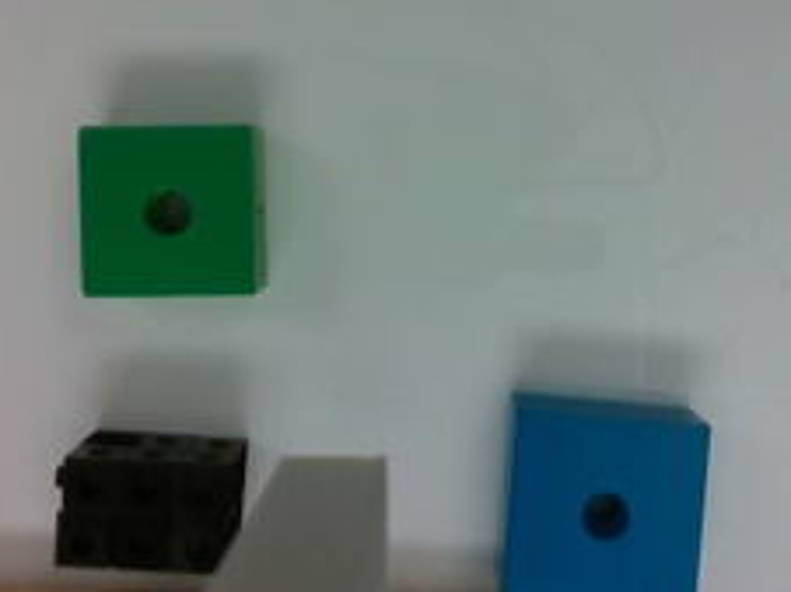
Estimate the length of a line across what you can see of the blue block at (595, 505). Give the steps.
Physical span ≈ 6.8 cm
Opposite edges: (508, 499), (700, 513)
Apparent span = √((700 − 508)² + (513 − 499)²) = 193 px
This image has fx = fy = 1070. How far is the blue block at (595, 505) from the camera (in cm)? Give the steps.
Depth = focal length × physical span / apparent span = 1070 × 6.8 / 193 = 37.7 cm
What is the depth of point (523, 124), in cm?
40.5
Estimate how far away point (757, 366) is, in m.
0.410
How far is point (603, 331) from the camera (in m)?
0.409
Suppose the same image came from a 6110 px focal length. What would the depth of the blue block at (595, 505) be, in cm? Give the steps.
Depth = focal length × physical span / apparent span = 6110 × 6.8 / 193 = 215.3 cm
